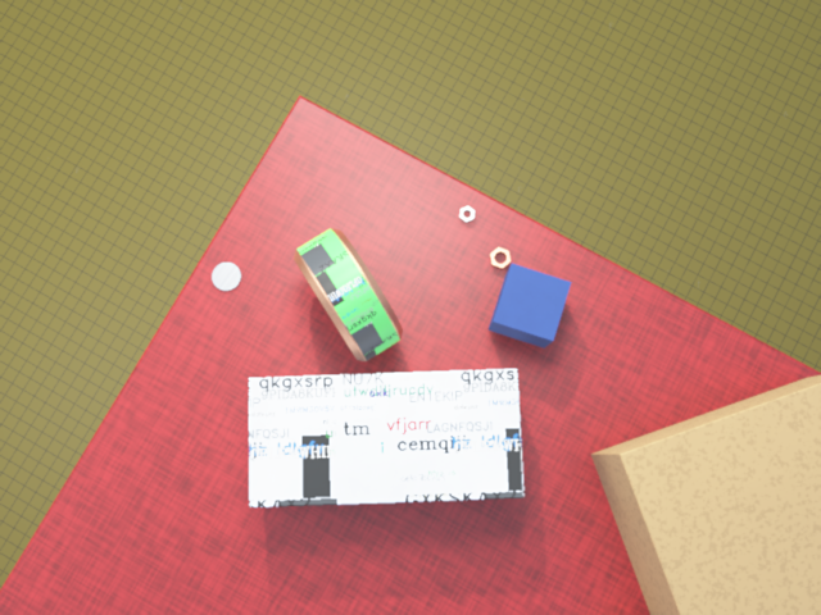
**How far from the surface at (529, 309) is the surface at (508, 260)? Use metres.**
0.053

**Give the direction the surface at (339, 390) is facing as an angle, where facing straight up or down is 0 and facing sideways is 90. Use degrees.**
0

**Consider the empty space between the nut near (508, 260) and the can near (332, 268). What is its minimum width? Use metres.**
0.079

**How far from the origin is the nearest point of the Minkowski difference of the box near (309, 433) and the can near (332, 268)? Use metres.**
0.009

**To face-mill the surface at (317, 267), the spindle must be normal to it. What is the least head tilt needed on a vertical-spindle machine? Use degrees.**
25

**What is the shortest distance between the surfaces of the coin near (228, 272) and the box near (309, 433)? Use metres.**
0.070

